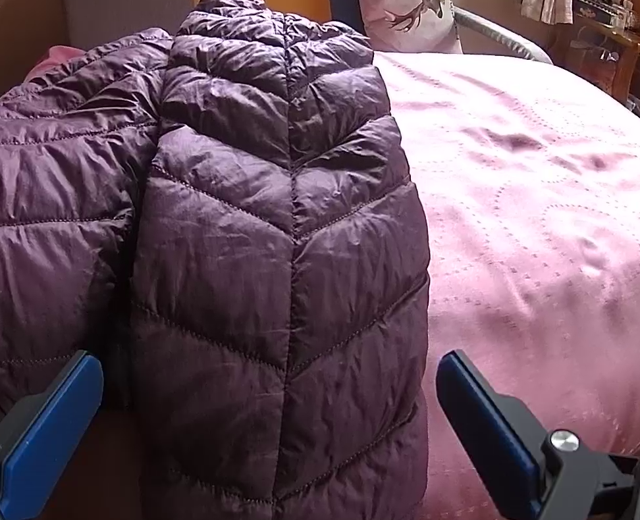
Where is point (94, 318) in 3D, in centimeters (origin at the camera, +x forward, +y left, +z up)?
(16.0, 10.0, -2.7)

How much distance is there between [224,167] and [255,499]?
14.8 cm

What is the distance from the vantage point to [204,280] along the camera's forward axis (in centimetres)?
15.5

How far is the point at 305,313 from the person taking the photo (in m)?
0.16

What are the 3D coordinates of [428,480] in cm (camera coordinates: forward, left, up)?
(18.1, -5.9, -11.3)

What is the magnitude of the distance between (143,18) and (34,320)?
1183 mm

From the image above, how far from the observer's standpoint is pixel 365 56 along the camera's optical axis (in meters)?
0.28

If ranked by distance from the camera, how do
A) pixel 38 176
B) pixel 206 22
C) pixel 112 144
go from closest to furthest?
pixel 38 176 < pixel 112 144 < pixel 206 22

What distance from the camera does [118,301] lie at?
0.17m

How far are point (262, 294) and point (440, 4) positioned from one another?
1.27 meters

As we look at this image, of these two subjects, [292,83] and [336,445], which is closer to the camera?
[336,445]

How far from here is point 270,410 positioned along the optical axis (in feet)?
0.48

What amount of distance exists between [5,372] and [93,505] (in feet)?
0.26

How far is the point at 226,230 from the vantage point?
0.535ft

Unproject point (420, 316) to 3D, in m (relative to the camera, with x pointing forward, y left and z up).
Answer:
(0.188, -0.048, -0.027)

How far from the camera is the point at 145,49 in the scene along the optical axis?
0.26 metres

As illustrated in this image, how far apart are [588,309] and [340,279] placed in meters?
0.19

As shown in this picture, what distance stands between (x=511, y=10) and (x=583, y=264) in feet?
5.87

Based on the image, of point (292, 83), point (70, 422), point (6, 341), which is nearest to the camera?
point (70, 422)

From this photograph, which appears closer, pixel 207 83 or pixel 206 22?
pixel 207 83

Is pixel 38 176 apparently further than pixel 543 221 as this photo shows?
No

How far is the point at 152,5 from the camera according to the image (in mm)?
949

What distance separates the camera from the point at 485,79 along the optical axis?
1.727ft
